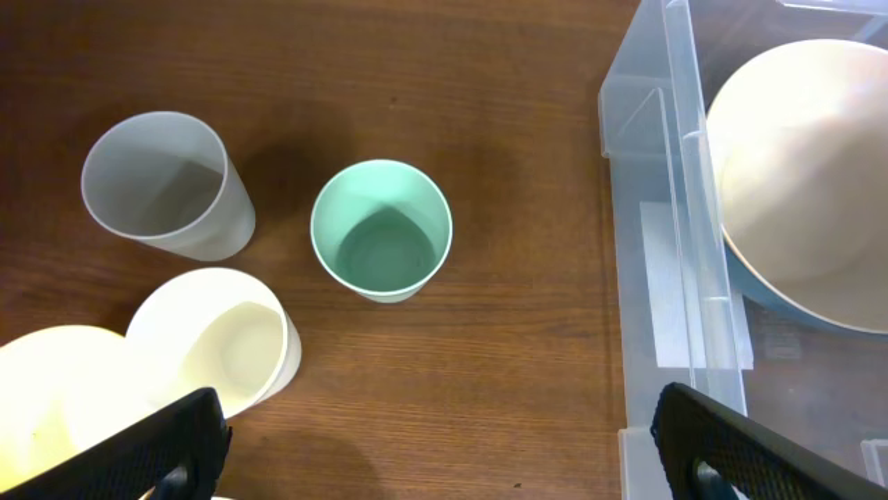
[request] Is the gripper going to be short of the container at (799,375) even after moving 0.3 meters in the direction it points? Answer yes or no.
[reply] no
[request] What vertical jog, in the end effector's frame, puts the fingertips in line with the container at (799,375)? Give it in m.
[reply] down: 0.149
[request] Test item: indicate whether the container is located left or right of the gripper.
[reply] right
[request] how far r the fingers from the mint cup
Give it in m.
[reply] 0.232
